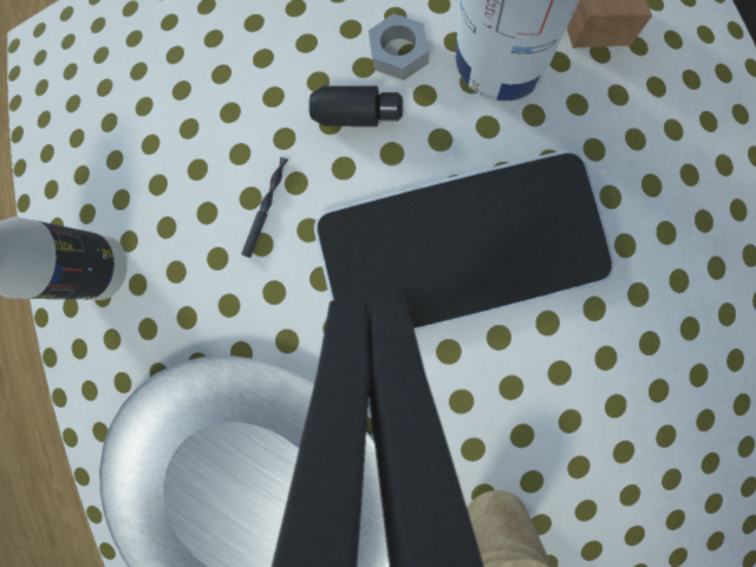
Q1. Please say distance from gripper finger tip until the cylinder at <506, 532>. Measure in metres.
A1. 0.152 m

Q2. Looking down the gripper's axis, how far ahead of the tips is the plate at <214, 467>? Measure in metres.
A2. 0.065 m

Q3. Estimate the distance between the fingertips and the nut at <391, 33>. Measure in metres.
A3. 0.217 m

